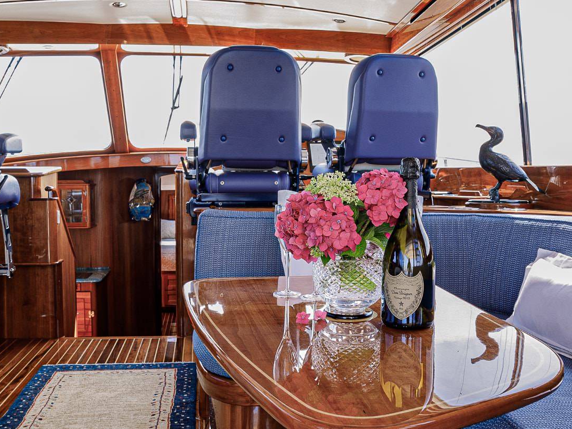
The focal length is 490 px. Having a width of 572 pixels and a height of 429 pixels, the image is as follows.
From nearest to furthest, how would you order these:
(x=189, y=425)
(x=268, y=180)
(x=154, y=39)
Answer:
1. (x=189, y=425)
2. (x=268, y=180)
3. (x=154, y=39)

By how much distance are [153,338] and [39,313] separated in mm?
735

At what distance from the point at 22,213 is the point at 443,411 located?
2.91 metres

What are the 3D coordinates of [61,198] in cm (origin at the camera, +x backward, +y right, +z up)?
(-442, -204, 15)

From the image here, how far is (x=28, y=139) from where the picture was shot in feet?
14.1

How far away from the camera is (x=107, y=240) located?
4.68 m

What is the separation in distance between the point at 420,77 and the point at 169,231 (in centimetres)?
326

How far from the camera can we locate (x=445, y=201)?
3.23 meters

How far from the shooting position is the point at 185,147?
472cm

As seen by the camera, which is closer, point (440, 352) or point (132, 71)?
point (440, 352)

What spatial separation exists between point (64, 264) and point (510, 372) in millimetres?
2904

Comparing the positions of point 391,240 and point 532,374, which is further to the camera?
point 391,240

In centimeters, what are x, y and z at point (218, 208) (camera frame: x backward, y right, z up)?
(-204, -28, 2)

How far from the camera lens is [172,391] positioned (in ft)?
6.67

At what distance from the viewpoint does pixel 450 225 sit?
75.6 inches

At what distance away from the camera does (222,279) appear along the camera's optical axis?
1399mm

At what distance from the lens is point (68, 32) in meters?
3.78

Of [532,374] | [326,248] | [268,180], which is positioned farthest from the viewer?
[268,180]

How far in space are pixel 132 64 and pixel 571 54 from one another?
323 cm

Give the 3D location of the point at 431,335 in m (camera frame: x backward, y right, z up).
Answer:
(-0.92, 0.27, -0.22)

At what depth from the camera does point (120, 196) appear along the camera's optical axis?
4726 millimetres

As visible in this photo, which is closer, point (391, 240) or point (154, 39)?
point (391, 240)

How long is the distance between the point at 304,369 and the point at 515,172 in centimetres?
199
